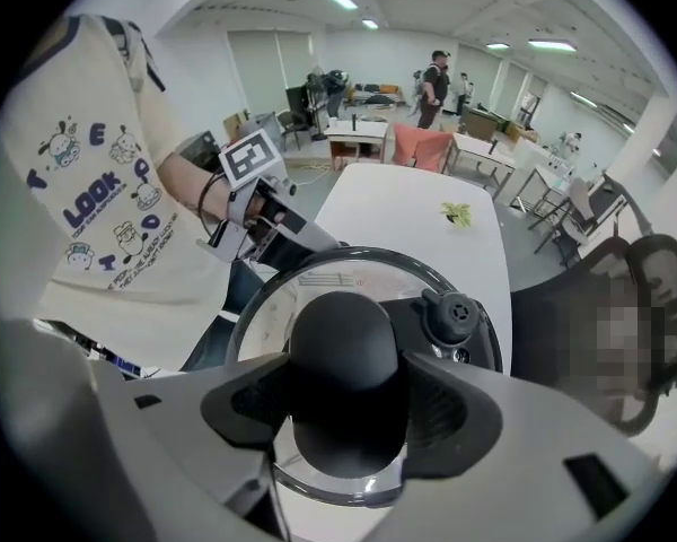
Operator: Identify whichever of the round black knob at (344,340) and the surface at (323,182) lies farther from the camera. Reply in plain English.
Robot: Between the round black knob at (344,340) and the surface at (323,182), the object deeper in the scene is the surface at (323,182).
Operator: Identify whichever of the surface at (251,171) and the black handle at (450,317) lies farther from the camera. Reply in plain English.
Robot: Between the surface at (251,171) and the black handle at (450,317), the object deeper in the scene is the surface at (251,171).
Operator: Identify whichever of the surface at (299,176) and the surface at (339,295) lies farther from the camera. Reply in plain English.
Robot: Between the surface at (299,176) and the surface at (339,295), the object deeper in the scene is the surface at (299,176).
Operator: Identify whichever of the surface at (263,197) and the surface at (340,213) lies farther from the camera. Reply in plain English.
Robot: Between the surface at (263,197) and the surface at (340,213), the object deeper in the scene is the surface at (340,213).
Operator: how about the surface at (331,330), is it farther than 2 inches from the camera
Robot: Yes.
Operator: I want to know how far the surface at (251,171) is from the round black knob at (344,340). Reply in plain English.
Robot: The distance of the surface at (251,171) from the round black knob at (344,340) is about 7.0 inches.
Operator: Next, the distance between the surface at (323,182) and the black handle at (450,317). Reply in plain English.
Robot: The straight-line distance between the surface at (323,182) and the black handle at (450,317) is 82.3 inches.
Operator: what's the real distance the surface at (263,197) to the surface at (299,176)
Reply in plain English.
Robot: The 3D distance between the surface at (263,197) and the surface at (299,176) comes to 86.9 inches.
